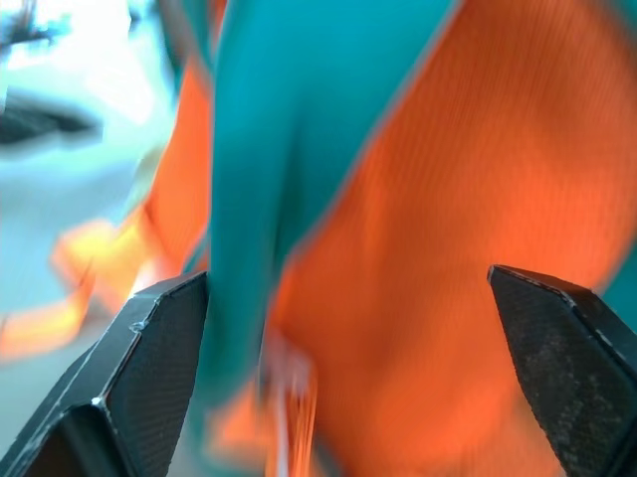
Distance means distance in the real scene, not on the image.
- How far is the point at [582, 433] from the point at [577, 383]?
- 0.9 cm
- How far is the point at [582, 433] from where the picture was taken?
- 6.9 cm
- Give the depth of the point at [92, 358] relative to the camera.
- 6.4 cm
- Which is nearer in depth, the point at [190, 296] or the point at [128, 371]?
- the point at [128, 371]
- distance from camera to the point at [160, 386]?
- 7.3 cm
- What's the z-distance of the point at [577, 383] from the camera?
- 7.1 cm
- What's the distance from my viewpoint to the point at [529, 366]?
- 8.6 cm
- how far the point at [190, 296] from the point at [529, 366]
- 7.7 cm
